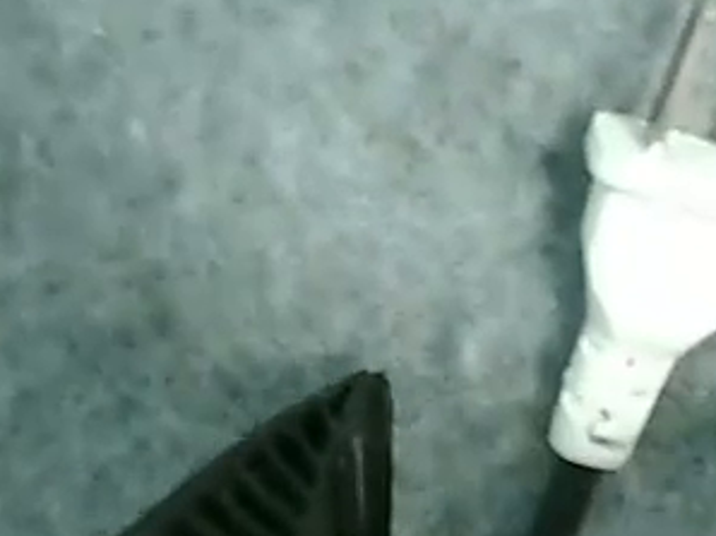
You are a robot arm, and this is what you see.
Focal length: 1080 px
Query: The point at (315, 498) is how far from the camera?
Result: about 4.2 inches
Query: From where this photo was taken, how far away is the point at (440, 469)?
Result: about 5.1 inches
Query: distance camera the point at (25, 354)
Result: about 5.5 inches
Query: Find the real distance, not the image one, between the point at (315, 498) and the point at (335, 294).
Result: about 1.1 inches
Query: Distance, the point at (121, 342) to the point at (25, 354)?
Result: about 0.5 inches
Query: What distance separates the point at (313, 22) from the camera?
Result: about 4.6 inches
